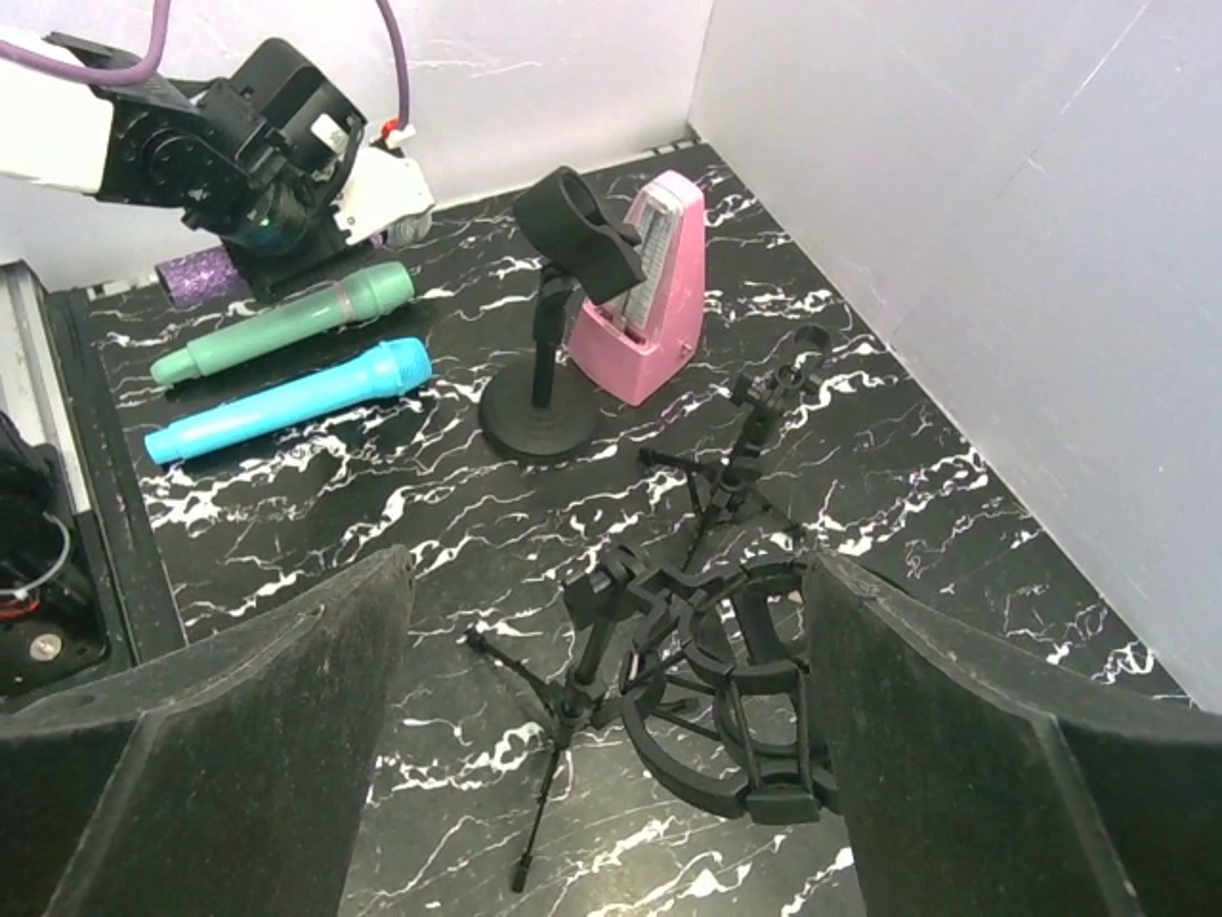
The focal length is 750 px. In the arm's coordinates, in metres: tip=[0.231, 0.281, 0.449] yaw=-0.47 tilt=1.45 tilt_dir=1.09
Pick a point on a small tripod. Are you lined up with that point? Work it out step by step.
Small tripod: pixel (736, 497)
Spot straight below the gripper: (523, 841)
Gap right in the picture ≈ 0.141 m
Gap up in the picture ≈ 0.226 m
Picture right, in the arm's axes = (cos(yaw), sin(yaw)) = (cos(-0.47), sin(-0.47)) = (0.892, -0.453)
Picture up, in the arm's axes = (-sin(yaw), cos(yaw)) = (0.453, 0.892)
Move = gap right × picture right + gap up × picture up = 0.141 × (0.892, -0.453) + 0.226 × (0.453, 0.892) = (0.228, 0.138) m
New position = tip + move = (0.231, 0.281) + (0.228, 0.138) = (0.459, 0.419) m
Distance to move = √(0.228² + 0.138²) = 0.267 m
Lined up (within 0.02 m)? 0.267 ≥ 0.02, so no
